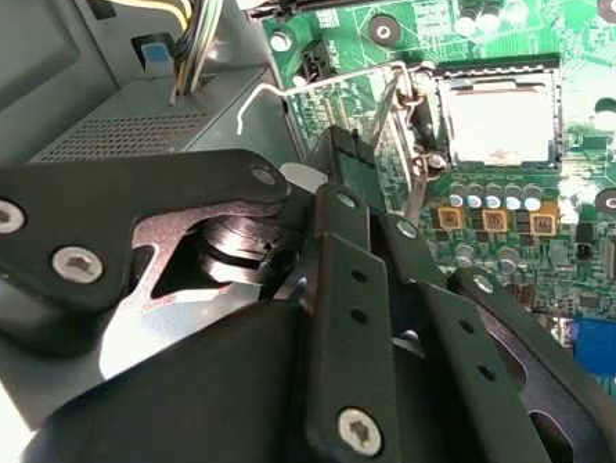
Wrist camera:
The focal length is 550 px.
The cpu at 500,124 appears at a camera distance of 190 mm.
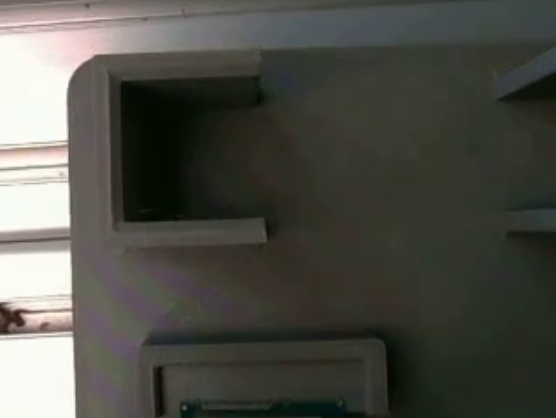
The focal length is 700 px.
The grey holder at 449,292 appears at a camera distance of 175 mm.
